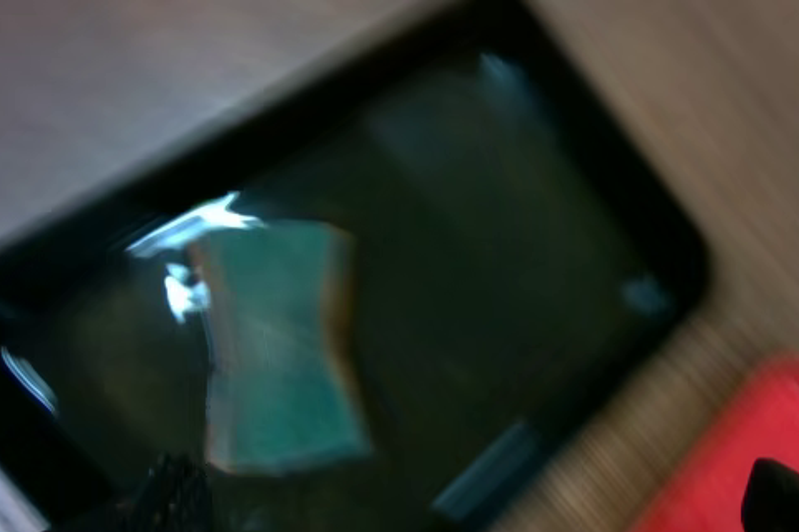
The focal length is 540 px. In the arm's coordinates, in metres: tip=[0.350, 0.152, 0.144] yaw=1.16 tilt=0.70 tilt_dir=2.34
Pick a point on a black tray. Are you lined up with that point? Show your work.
Black tray: pixel (24, 284)
Going straight down, the gripper lands at: (368, 436)
Error right in the picture ≈ -0.133 m
Error up in the picture ≈ 0.057 m
Picture right, in the arm's axes = (cos(yaw), sin(yaw)) = (cos(1.16), sin(1.16)) = (0.399, 0.917)
Picture up, in the arm's axes = (-sin(yaw), cos(yaw)) = (-0.917, 0.399)
Move = error right · picture right + error up · picture up = -0.133 · (0.399, 0.917) + 0.057 · (-0.917, 0.399) = (-0.105, -0.099) m
Goal = tip + move = (0.350, 0.152) + (-0.105, -0.099) = (0.245, 0.053) m
Length of the move = √((-0.105)² + (-0.099)²) = 0.144 m
Lined up (within 0.02 m)? 0.144 ≥ 0.02, so no
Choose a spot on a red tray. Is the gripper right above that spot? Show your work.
Red tray: pixel (794, 421)
Going straight down, the gripper lands at: (368, 436)
Error right in the picture ≈ 0.243 m
Error up in the picture ≈ 0.006 m
Picture right, in the arm's axes = (cos(yaw), sin(yaw)) = (cos(1.16), sin(1.16)) = (0.399, 0.917)
Picture up, in the arm's axes = (-sin(yaw), cos(yaw)) = (-0.917, 0.399)
Move = error right · picture right + error up · picture up = 0.243 · (0.399, 0.917) + 0.006 · (-0.917, 0.399) = (0.091, 0.225) m
Goal = tip + move = (0.350, 0.152) + (0.091, 0.225) = (0.441, 0.377) m
Length of the move = √(0.091² + 0.225²) = 0.243 m
Lined up (within 0.02 m)? 0.243 ≥ 0.02, so no
